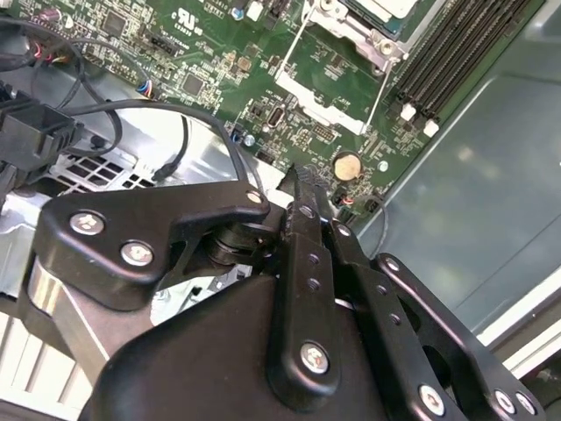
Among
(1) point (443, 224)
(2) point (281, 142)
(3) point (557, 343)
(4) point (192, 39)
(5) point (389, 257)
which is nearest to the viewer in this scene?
(5) point (389, 257)

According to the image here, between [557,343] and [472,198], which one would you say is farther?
[557,343]

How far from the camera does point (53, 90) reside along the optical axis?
0.800 feet

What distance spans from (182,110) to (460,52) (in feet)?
0.609

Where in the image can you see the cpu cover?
[321, 107]

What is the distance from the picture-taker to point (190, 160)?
27.3 cm

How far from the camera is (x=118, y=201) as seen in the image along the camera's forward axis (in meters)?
0.080

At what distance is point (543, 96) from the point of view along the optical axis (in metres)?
0.180

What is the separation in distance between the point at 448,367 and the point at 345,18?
0.650ft

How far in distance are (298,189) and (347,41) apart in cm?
13.2

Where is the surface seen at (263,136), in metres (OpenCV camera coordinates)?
(-0.011, -0.052, 0.251)

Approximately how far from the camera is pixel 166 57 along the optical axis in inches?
8.93

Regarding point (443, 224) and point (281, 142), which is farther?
point (281, 142)

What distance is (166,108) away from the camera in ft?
0.768

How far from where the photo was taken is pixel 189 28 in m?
0.219

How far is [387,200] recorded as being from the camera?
0.266 m

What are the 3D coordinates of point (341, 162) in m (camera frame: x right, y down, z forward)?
(0.046, -0.034, 0.254)

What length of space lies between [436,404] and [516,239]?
0.113 m
